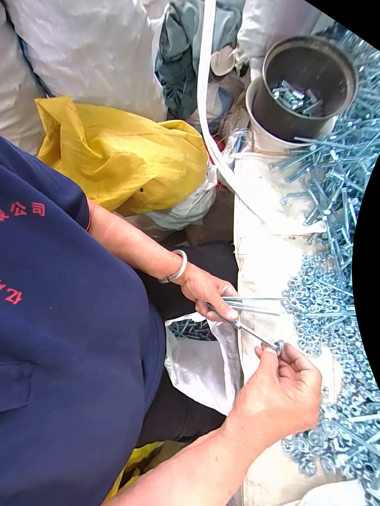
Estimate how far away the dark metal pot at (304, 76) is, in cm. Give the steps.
Opposite edges: (296, 36), (296, 143)
Actual size ≈ 21.1 cm
Apparent size = 143 - 36 = 107 px
Focal length ≈ 180 px
Distance = focal length · actual size / apparent size = 180 · 21.1 / 107 = 35.5 cm
